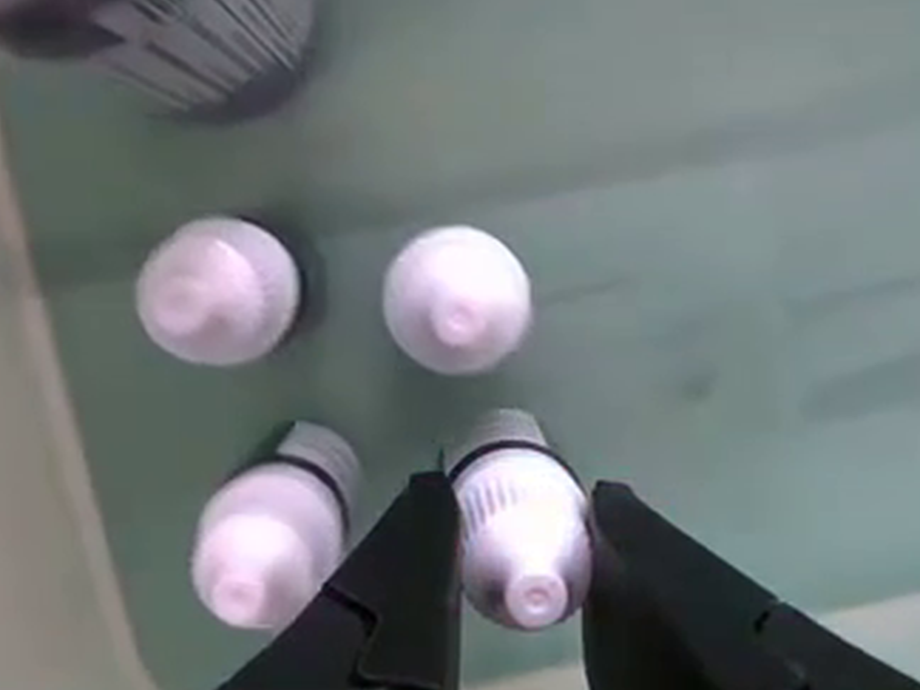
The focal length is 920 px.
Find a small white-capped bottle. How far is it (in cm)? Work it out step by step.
Pixel: (458, 282)
Edge pixels: (384, 300), (529, 300)
Size in pixels = 529 - 384 = 145 px
Physical size ≈ 1.8 cm
Distance = focal length × physical size / size in pixels = 920 × 1.8 / 145 = 11.4 cm
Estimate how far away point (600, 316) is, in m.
0.15
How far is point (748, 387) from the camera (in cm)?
14.9
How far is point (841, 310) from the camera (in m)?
0.15
